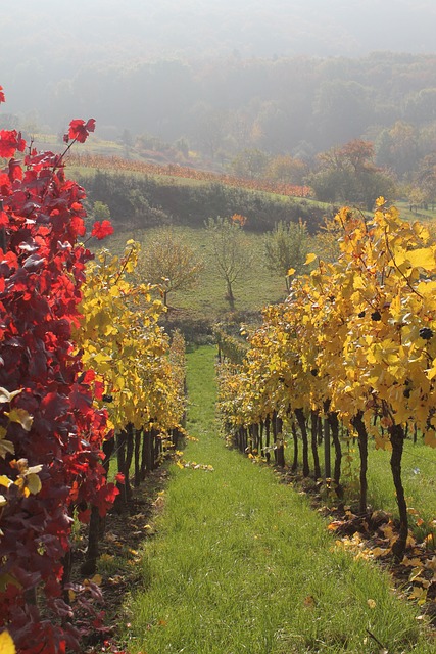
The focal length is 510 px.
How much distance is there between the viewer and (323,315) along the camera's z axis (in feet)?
18.4

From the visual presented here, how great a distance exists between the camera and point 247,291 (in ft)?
142

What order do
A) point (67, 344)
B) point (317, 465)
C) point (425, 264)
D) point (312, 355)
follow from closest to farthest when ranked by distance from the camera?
point (67, 344), point (425, 264), point (312, 355), point (317, 465)

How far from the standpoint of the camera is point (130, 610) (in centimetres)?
394

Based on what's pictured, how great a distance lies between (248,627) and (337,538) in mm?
2163

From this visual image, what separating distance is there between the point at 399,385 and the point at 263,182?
7251cm

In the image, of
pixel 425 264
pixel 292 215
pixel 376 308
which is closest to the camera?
pixel 425 264

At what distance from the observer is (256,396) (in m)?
10.2

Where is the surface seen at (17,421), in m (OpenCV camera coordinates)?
(-0.64, 0.30, 1.64)

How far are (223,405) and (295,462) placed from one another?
223 inches

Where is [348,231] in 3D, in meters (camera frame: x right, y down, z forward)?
(1.26, -0.92, 4.96)

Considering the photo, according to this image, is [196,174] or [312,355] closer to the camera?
[312,355]

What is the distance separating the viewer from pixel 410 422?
12.8 feet

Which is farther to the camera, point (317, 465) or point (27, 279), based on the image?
point (317, 465)

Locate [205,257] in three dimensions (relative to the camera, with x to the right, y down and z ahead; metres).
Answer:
(-1.15, -6.54, 48.06)

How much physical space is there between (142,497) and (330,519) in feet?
12.2

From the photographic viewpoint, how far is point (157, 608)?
380 centimetres

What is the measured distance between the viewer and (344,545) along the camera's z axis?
4855 millimetres

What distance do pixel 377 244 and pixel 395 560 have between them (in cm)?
285

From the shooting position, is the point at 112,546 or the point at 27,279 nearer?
the point at 27,279

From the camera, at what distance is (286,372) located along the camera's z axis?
8.72m

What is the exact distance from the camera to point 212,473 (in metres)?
10.1

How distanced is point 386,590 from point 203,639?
1.39 metres
